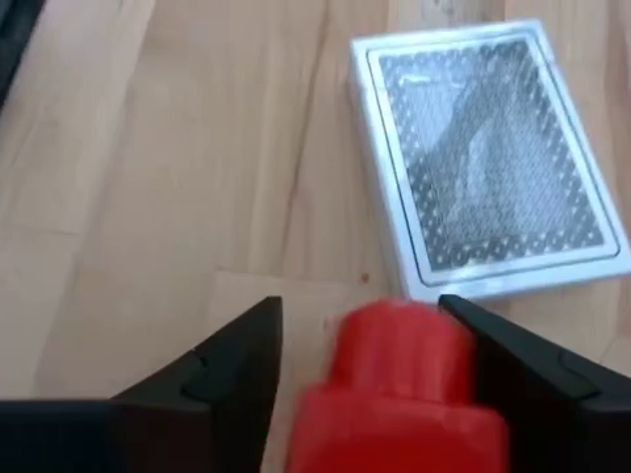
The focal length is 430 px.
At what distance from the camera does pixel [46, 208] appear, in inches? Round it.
about 6 in
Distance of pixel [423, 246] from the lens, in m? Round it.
about 0.12 m
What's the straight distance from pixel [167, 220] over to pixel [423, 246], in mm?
about 82 mm
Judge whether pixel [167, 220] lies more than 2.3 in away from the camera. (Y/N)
Y
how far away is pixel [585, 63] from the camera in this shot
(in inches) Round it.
about 6 in
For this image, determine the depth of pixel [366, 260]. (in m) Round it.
about 0.14 m
